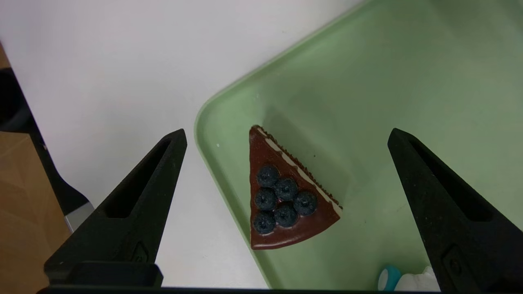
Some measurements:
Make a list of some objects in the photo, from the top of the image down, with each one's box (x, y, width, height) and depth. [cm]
1. green tray: [195, 0, 328, 290]; 20.7 cm
2. chocolate cake slice: [249, 125, 93, 124]; 18.4 cm
3. white and blue object: [378, 265, 24, 26]; 19.9 cm

